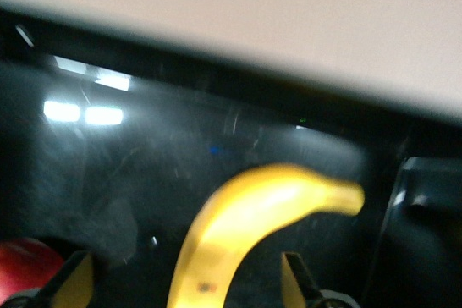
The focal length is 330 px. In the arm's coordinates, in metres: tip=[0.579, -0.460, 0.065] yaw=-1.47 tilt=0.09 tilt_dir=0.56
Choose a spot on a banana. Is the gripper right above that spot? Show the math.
Banana: pixel (230, 238)
Going straight down, the gripper lands at: (192, 254)
Error right in the picture: about 0.022 m
Error up in the picture: about 0.010 m
Picture right, in the arm's axes = (cos(yaw), sin(yaw)) = (cos(-1.47), sin(-1.47)) = (0.101, -0.995)
Picture up, in the arm's axes = (-sin(yaw), cos(yaw)) = (0.995, 0.101)
Move = error right * picture right + error up * picture up = 0.022 * (0.101, -0.995) + 0.010 * (0.995, 0.101) = (0.012, -0.021) m
Target = tip + move = (0.579, -0.460) + (0.012, -0.021) = (0.591, -0.481) m
Distance to move = sqrt(0.012^2 + (-0.021)^2) = 0.024 m
Lined up (within 0.02 m)? 0.024 >= 0.02, so no
